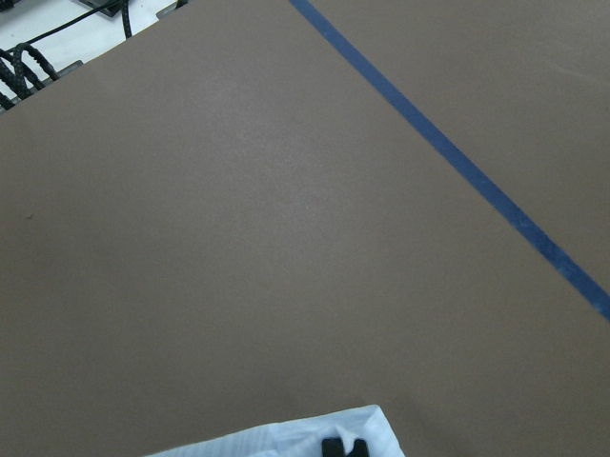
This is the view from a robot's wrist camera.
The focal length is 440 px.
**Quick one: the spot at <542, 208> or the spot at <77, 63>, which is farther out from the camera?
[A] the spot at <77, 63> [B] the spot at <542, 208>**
A

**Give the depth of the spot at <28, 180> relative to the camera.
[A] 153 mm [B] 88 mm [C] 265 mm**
C

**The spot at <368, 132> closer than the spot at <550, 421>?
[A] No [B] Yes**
A

